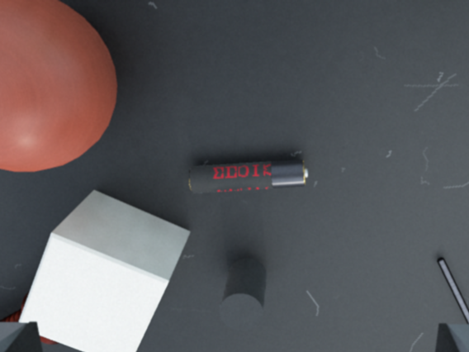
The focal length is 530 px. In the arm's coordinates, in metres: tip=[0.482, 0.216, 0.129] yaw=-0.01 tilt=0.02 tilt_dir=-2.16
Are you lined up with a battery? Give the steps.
Battery: at (248, 176)
Where the gripper would land: (267, 188)
Offset right in the picture ≈ -0.007 m
Offset up in the picture ≈ 0.006 m
Picture right, in the arm's axes = (cos(yaw), sin(yaw)) = (cos(-0.01), sin(-0.01)) = (1.000, -0.010)
Picture up, in the arm's axes = (-sin(yaw), cos(yaw)) = (0.010, 1.000)
Move = offset right · picture right + offset up · picture up = -0.007 · (1.000, -0.010) + 0.006 · (0.010, 1.000) = (-0.007, 0.006) m
Target = tip + move = (0.482, 0.216) + (-0.007, 0.006) = (0.475, 0.222) m
Length of the move = √((-0.007)² + 0.006²) = 0.009 m
Lined up (within 0.02 m)? 0.009 < 0.02, so yes
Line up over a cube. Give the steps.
Cube: at (103, 277)
Where the gripper would land: (267, 188)
Offset right in the picture ≈ -0.054 m
Offset up in the picture ≈ -0.021 m
Picture right, in the arm's axes = (cos(yaw), sin(yaw)) = (cos(-0.01), sin(-0.01)) = (1.000, -0.010)
Picture up, in the arm's axes = (-sin(yaw), cos(yaw)) = (0.010, 1.000)
Move = offset right · picture right + offset up · picture up = -0.054 · (1.000, -0.010) + (-0.021) · (0.010, 1.000) = (-0.054, -0.020) m
Target = tip + move = (0.482, 0.216) + (-0.054, -0.020) = (0.428, 0.196) m
Length of the move = √((-0.054)² + (-0.020)²) = 0.058 m
Lined up before moving (within 0.02 m)? 0.058 ≥ 0.02, so no
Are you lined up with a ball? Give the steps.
Ball: at (31, 83)
Where the gripper would land: (267, 188)
Offset right in the picture ≈ -0.061 m
Offset up in the picture ≈ 0.046 m
Picture right, in the arm's axes = (cos(yaw), sin(yaw)) = (cos(-0.01), sin(-0.01)) = (1.000, -0.010)
Picture up, in the arm's axes = (-sin(yaw), cos(yaw)) = (0.010, 1.000)
Move = offset right · picture right + offset up · picture up = -0.061 · (1.000, -0.010) + 0.046 · (0.010, 1.000) = (-0.061, 0.047) m
Target = tip + move = (0.482, 0.216) + (-0.061, 0.047) = (0.421, 0.263) m
Length of the move = √((-0.061)² + 0.047²) = 0.077 m
Lined up (within 0.02 m)? 0.077 ≥ 0.02, so no
